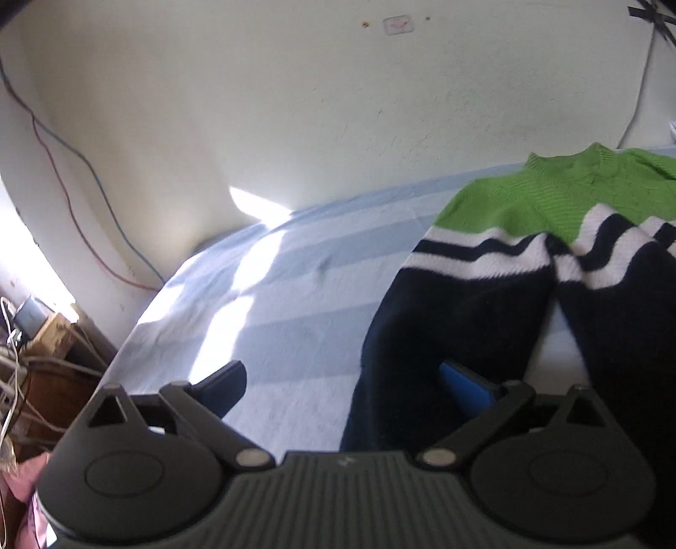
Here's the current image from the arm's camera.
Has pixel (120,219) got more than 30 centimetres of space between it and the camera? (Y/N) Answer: Y
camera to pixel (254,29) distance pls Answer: 27.8 centimetres
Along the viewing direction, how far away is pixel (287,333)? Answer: 23.5 centimetres
